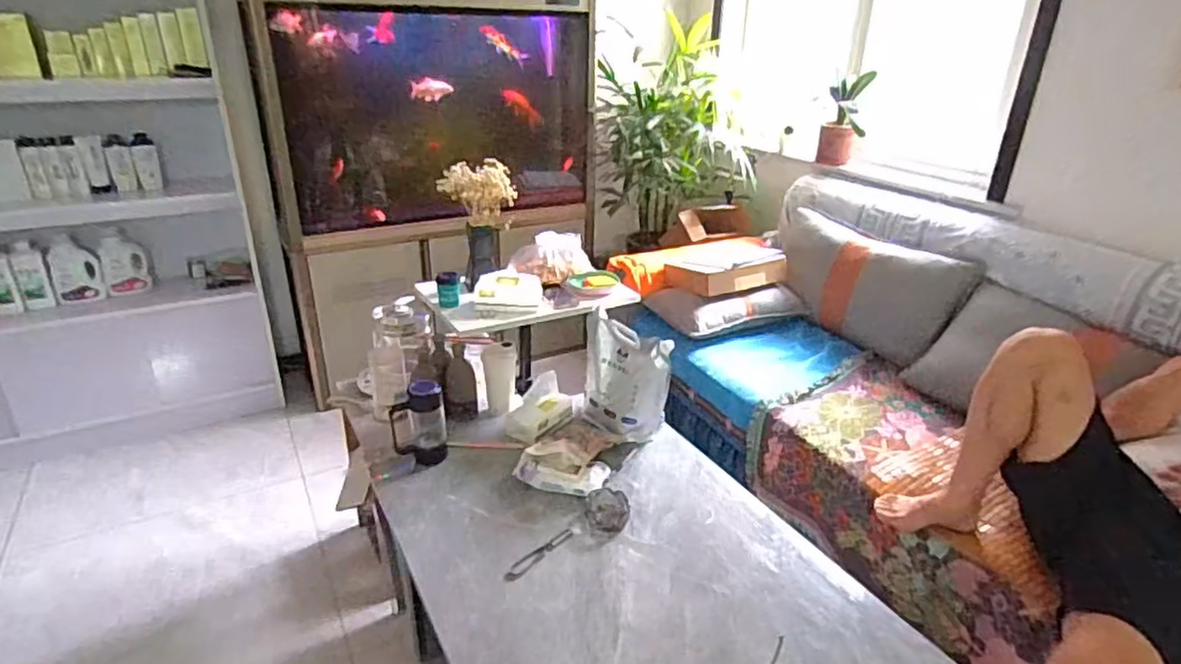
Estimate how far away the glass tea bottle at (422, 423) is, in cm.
145.9
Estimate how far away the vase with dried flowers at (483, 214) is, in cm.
166.4
